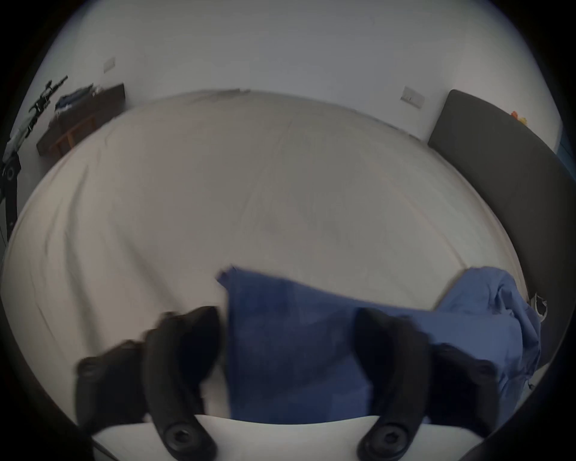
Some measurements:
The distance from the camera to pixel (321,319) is 10.7 centimetres.
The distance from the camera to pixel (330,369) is 8.6 centimetres.
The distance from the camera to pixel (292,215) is 15.9 centimetres.
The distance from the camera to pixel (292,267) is 12.5 centimetres.
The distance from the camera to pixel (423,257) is 15.2 centimetres.
